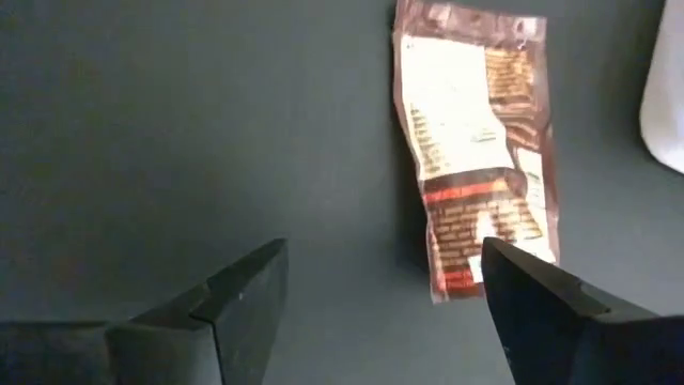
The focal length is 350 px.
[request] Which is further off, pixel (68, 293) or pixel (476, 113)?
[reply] Pixel (476, 113)
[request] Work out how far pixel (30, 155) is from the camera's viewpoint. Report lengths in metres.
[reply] 0.111 metres
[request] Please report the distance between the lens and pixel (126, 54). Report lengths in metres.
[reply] 0.119 metres
